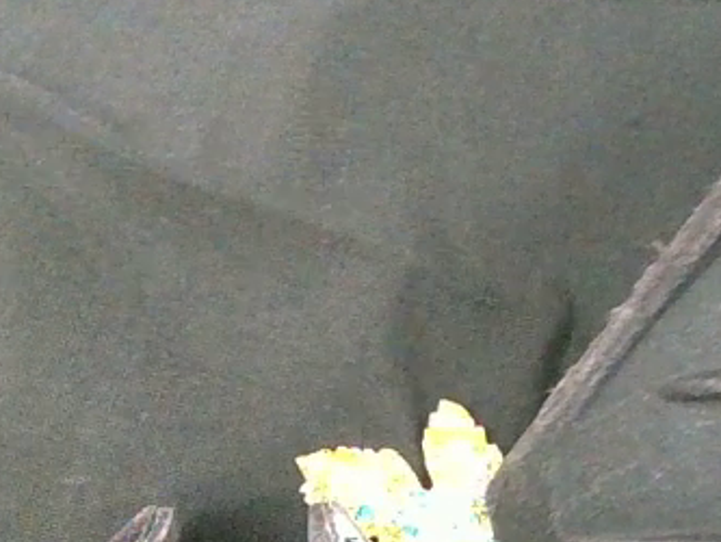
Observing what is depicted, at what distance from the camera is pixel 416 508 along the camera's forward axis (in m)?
0.147

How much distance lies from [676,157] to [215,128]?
0.081 metres

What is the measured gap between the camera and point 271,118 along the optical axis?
165mm

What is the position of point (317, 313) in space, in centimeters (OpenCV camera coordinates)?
(-0.8, 0.7, 15.7)

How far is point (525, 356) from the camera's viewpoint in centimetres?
16.0

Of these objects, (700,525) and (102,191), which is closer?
(700,525)

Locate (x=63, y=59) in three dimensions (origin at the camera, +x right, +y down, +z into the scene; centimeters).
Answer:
(-5.4, -3.8, 16.8)

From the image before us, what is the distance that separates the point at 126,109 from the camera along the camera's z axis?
0.165 metres

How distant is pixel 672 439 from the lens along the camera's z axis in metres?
0.120

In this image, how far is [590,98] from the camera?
0.563 feet

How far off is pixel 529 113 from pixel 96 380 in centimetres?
8.9

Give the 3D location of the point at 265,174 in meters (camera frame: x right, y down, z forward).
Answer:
(-0.017, -0.016, 0.161)

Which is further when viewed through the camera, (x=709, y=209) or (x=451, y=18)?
(x=451, y=18)

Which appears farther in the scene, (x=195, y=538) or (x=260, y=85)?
(x=260, y=85)

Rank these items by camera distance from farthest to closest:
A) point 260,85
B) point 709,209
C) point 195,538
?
point 260,85, point 195,538, point 709,209

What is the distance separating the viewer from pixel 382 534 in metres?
0.145

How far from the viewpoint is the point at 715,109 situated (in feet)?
0.562

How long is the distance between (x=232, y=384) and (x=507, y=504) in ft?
0.163

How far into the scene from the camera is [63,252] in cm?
15.6

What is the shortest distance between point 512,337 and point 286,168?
0.048m

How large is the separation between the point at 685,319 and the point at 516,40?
7.4cm

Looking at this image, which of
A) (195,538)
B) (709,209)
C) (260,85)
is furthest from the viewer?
(260,85)

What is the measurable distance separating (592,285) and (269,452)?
0.205ft
